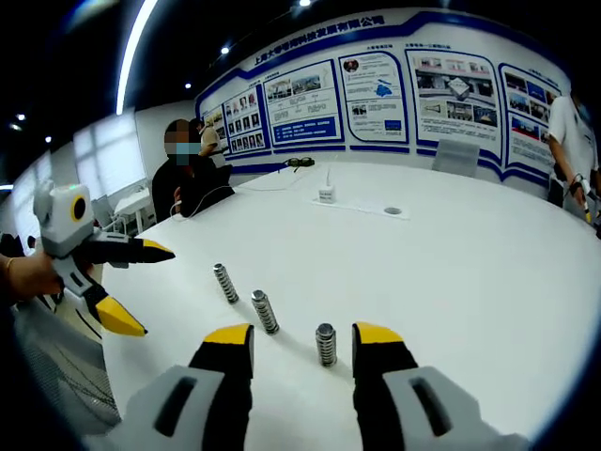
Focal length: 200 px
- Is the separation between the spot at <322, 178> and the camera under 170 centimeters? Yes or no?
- yes
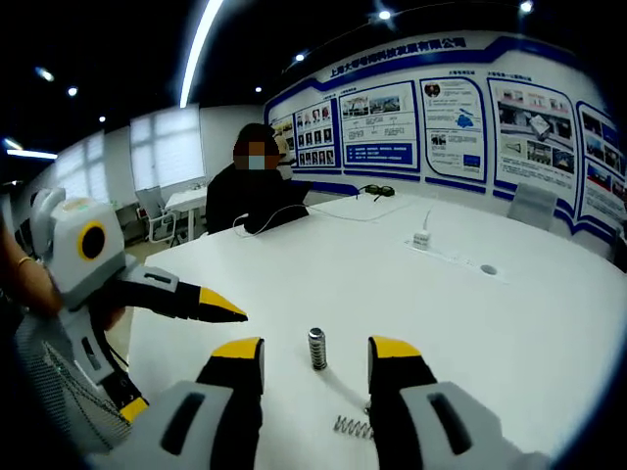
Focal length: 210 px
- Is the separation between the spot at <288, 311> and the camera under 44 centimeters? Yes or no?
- yes
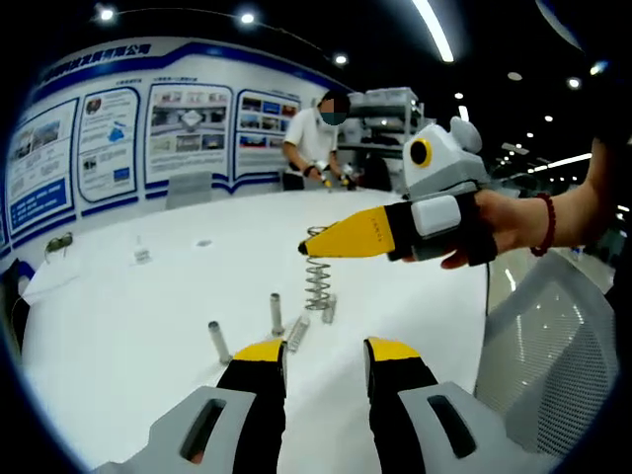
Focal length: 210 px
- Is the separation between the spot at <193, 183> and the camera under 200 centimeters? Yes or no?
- yes
